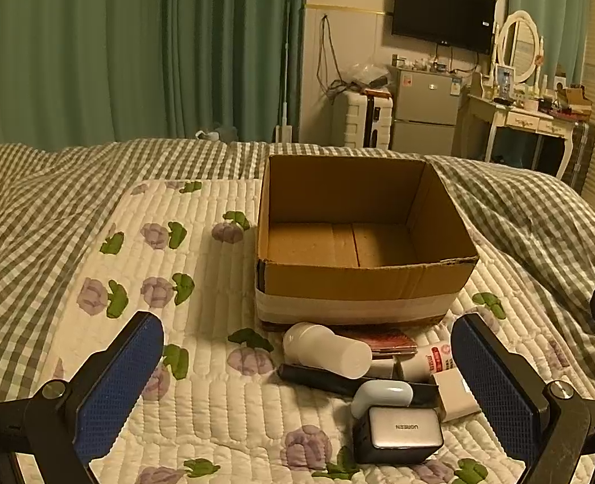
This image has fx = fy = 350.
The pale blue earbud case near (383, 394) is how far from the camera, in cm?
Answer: ~26.0 centimeters
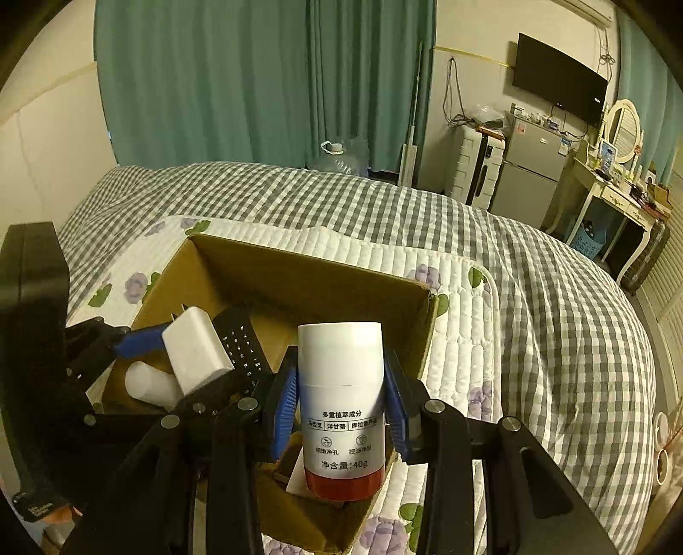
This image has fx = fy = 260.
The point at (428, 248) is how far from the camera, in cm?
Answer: ~33.4 centimeters
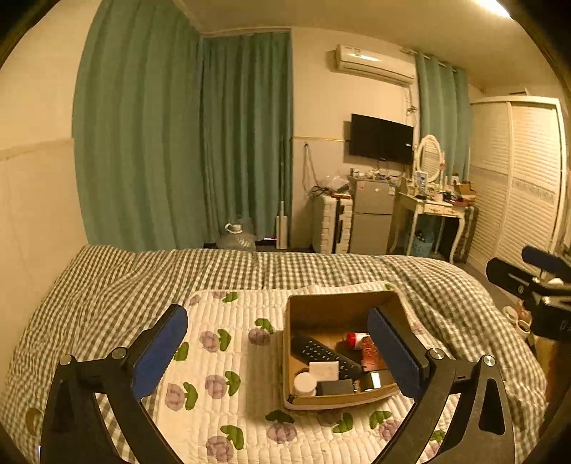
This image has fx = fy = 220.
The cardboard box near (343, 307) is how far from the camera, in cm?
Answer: ~39.9 centimeters
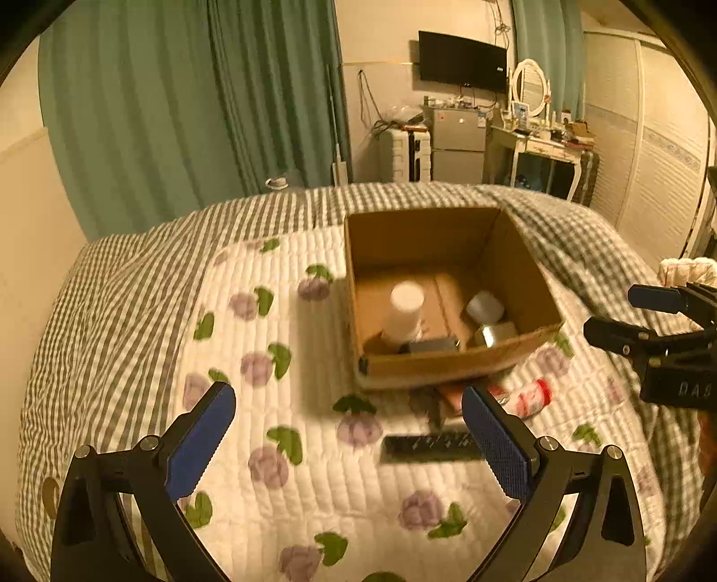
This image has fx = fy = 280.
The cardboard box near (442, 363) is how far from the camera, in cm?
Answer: ~22.8 centimeters
